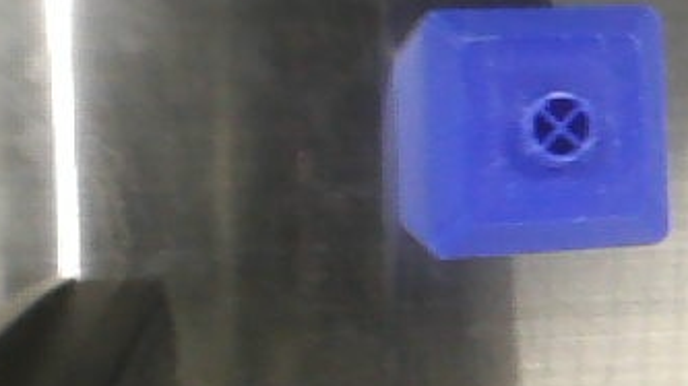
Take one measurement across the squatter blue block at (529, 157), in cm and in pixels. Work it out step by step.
Real span ≈ 4.3 cm
Endpoints: (525, 10), (532, 250)
Apparent span = √((532 − 525)² + (250 − 10)²) = 240 px
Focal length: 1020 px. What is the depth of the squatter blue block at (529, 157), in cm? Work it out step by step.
Depth = focal length × real span ÷ apparent span = 1020 × 4.3 ÷ 240 = 18.3 cm
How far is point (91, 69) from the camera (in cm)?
23.4
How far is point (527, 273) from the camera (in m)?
0.250
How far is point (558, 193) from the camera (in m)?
0.180
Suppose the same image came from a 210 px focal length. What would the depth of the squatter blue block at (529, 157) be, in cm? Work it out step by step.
Depth = focal length × real span ÷ apparent span = 210 × 4.3 ÷ 240 = 3.8 cm
